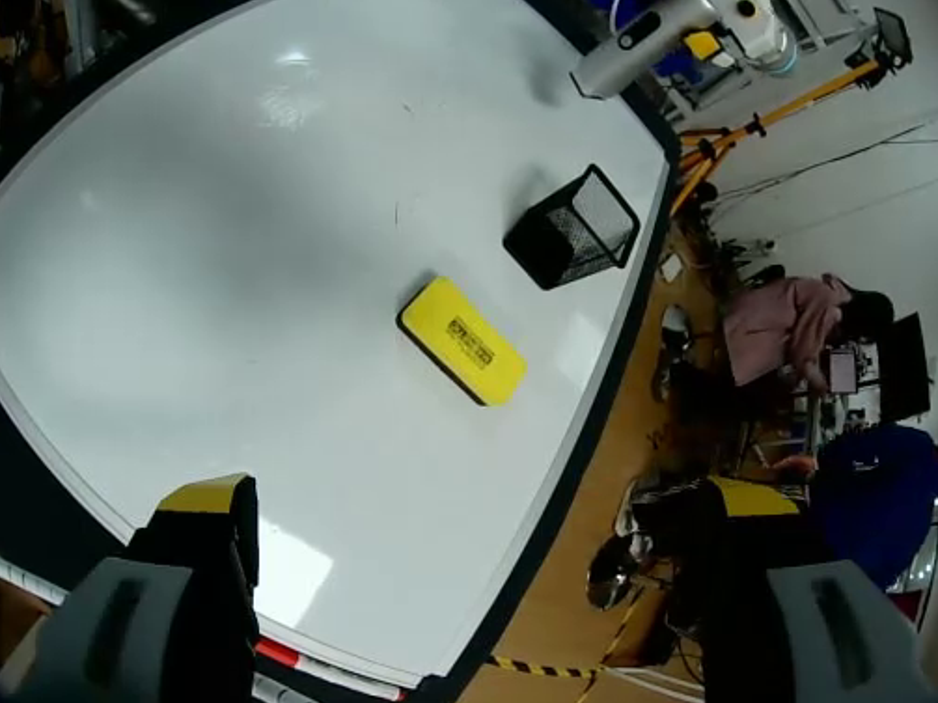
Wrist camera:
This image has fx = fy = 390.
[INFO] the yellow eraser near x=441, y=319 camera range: 30.0 centimetres
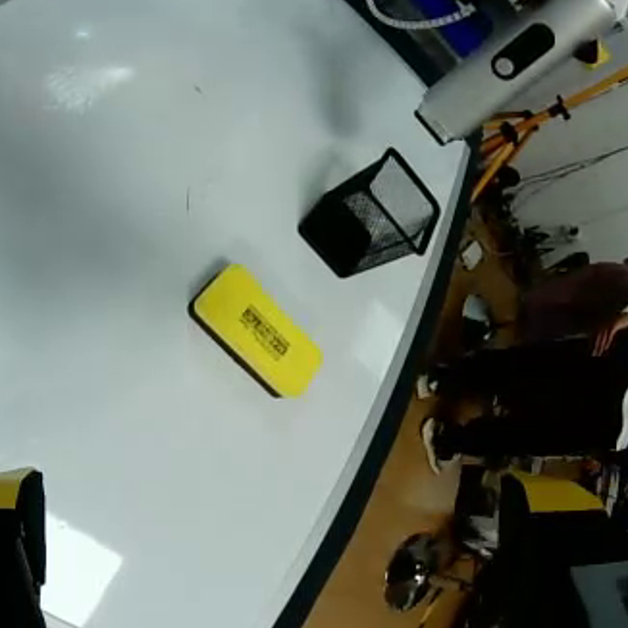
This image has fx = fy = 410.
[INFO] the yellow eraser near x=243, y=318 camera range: 30.2 centimetres
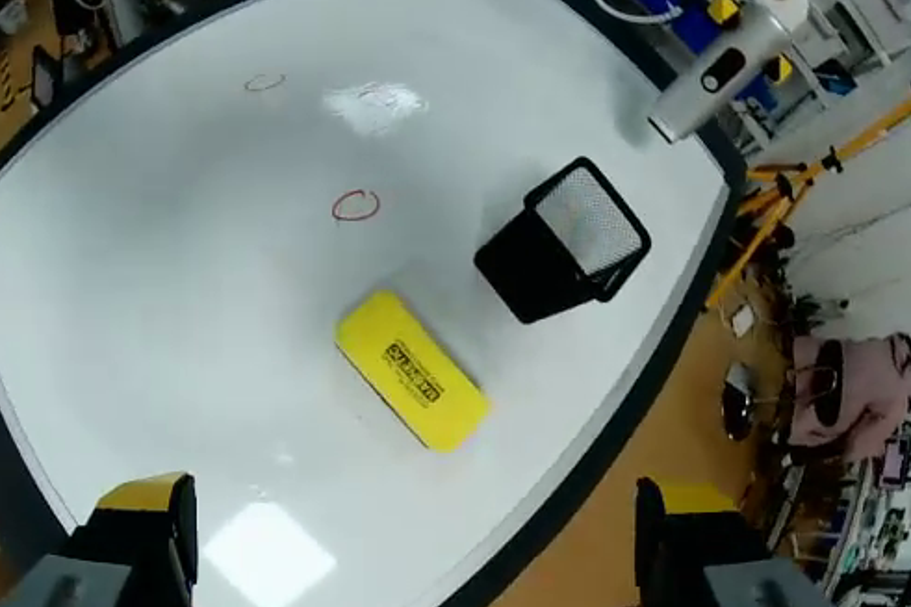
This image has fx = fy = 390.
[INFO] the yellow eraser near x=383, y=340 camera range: 25.0 centimetres
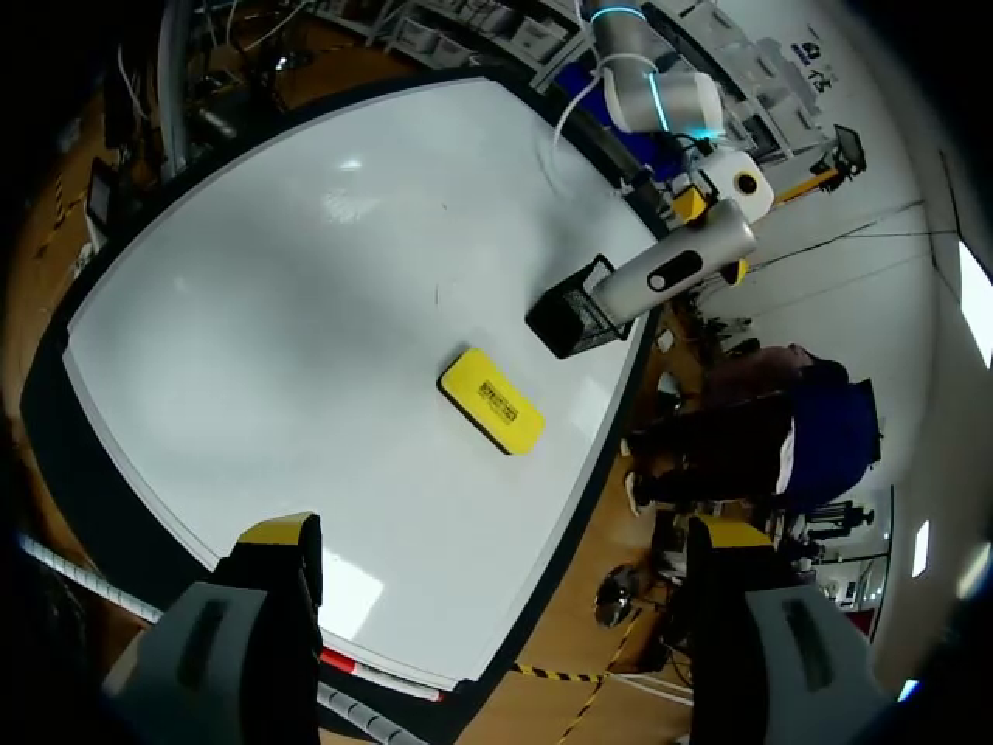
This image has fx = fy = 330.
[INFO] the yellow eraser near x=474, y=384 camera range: 30.0 centimetres
